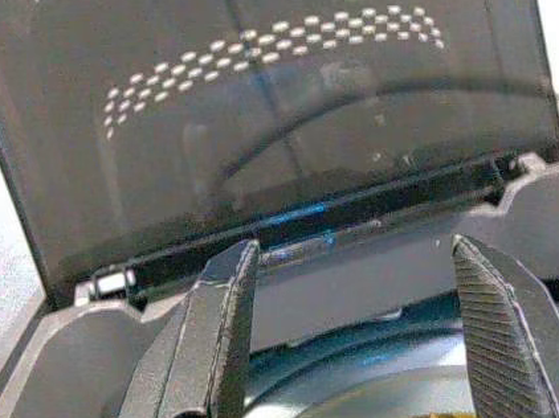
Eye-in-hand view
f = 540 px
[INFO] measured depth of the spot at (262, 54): 0.394 m.
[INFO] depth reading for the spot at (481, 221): 0.392 m.
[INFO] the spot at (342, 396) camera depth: 0.460 m.
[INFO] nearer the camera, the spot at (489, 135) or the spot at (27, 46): The spot at (27, 46).
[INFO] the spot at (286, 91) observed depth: 0.405 m.
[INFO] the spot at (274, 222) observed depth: 0.408 m.
